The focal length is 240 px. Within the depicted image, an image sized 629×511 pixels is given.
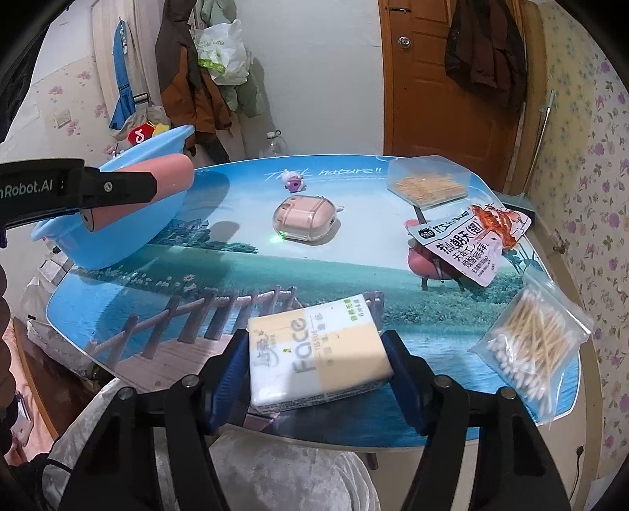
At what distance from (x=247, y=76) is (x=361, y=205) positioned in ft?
4.216

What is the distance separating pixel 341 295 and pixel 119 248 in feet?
0.739

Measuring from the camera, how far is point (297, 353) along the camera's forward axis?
105 millimetres

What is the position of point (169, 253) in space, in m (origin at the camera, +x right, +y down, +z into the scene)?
(-0.147, -0.016, 0.209)

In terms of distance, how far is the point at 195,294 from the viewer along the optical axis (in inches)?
6.60

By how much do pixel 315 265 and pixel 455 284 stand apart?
0.105m

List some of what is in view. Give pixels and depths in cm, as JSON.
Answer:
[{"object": "yellow-and-white tissue pack", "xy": [315, 354], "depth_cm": 10.4}, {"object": "snack packet", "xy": [472, 244], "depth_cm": 17.0}, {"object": "picture-printed table", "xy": [236, 275], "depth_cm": 17.8}, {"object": "small toy", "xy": [293, 182], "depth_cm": 25.4}]

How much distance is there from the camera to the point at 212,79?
2.633 ft

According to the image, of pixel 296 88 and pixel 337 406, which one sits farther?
pixel 296 88

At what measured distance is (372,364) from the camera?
0.321ft

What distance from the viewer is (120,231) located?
17.6cm

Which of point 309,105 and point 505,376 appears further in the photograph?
point 309,105

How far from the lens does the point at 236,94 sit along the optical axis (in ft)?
3.377

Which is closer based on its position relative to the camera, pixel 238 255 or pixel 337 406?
pixel 337 406

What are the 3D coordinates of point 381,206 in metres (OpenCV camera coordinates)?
(0.066, -0.063, 0.230)

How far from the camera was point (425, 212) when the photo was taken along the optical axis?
0.218 meters

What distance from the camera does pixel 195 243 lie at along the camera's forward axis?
0.214 metres

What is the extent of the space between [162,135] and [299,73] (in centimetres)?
132.7
